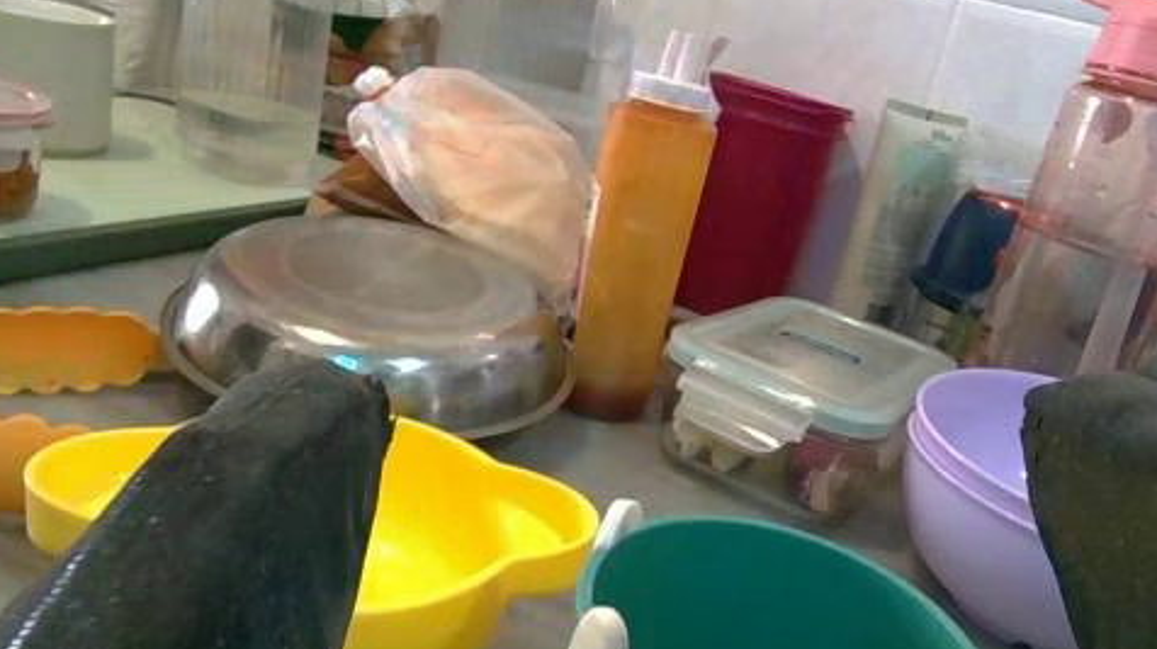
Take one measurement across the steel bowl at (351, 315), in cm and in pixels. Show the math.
Actual span ≈ 16.5 cm
Edge pixels: (183, 286), (566, 353)
Span in the image = √((566 - 183)² + (353 - 286)²) = 389 px
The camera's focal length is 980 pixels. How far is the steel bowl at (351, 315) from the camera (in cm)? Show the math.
Depth = focal length × actual span / span in the image = 980 × 16.5 / 389 = 41.6 cm
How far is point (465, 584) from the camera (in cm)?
23.6
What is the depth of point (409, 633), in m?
0.23
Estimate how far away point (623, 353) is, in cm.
48.2
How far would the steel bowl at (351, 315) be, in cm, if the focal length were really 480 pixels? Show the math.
Depth = focal length × actual span / span in the image = 480 × 16.5 / 389 = 20.4 cm
